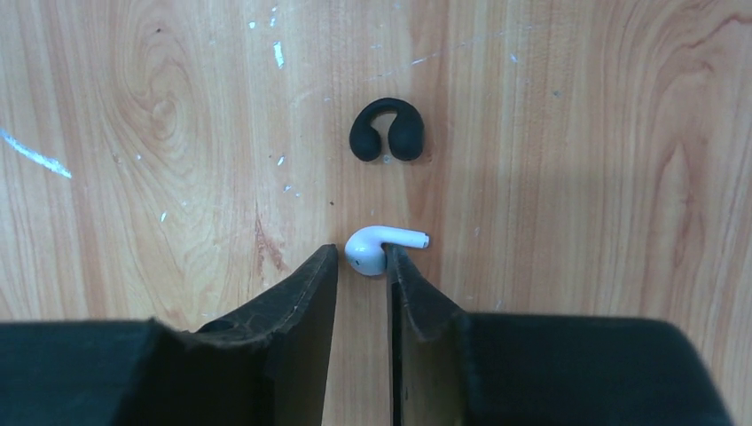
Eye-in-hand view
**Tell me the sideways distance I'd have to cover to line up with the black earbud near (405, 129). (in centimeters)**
right by 1.7 cm

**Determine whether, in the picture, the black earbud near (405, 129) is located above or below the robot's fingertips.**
above

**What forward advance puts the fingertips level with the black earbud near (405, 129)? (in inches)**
0.9 in

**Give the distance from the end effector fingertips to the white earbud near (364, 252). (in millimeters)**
4 mm

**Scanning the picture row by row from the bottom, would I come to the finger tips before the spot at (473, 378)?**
no

